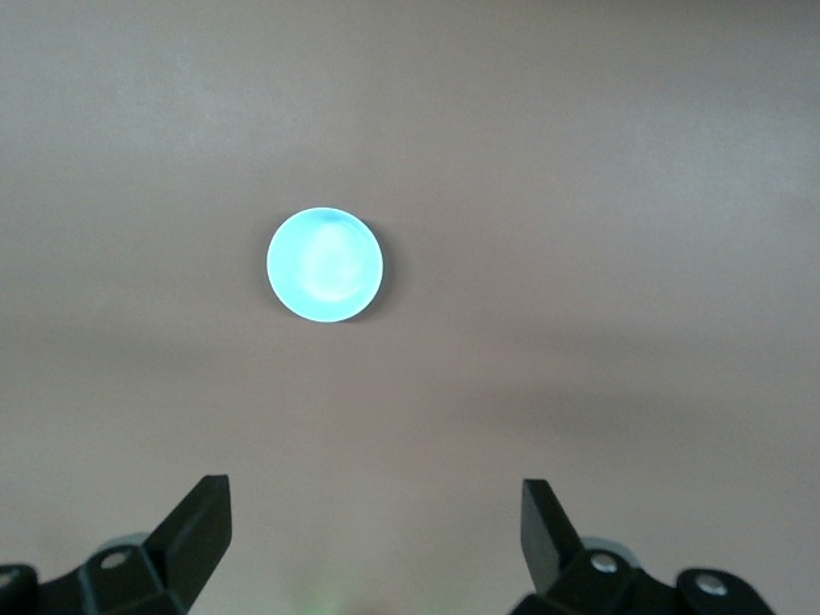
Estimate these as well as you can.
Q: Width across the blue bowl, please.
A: About 0.124m.
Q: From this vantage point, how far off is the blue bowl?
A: About 0.554m.
